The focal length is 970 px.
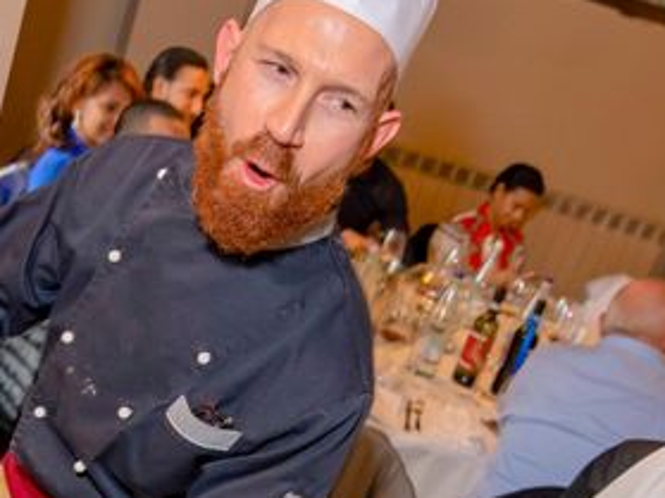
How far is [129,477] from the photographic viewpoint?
1.42 m

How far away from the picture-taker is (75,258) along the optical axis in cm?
155

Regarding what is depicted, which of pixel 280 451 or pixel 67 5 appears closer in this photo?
pixel 280 451

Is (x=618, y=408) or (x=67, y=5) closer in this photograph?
(x=618, y=408)

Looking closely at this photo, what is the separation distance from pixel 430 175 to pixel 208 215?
607 cm

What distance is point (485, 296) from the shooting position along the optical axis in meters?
4.03

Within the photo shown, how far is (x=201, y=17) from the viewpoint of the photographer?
6265 mm

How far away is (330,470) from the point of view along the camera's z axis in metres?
1.37

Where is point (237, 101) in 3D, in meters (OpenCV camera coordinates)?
(-0.14, -0.20, 1.40)

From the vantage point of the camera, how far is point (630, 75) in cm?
767

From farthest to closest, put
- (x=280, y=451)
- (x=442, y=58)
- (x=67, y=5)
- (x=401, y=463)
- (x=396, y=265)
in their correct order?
(x=442, y=58), (x=67, y=5), (x=396, y=265), (x=401, y=463), (x=280, y=451)

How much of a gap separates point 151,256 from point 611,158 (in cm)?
686

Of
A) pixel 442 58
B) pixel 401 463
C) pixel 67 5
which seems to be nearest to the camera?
pixel 401 463

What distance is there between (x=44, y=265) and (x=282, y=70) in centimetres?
53

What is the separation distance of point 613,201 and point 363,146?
22.5 feet

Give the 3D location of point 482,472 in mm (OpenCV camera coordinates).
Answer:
(456, 683, 2912)

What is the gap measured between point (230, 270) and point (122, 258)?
18 cm

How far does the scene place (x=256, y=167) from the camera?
53.8 inches

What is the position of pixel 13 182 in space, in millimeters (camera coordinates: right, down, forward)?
(-960, -197, 2895)

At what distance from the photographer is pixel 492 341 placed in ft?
12.3

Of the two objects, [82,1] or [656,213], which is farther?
[656,213]

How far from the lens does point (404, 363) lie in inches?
133

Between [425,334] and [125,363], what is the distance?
2.14 meters
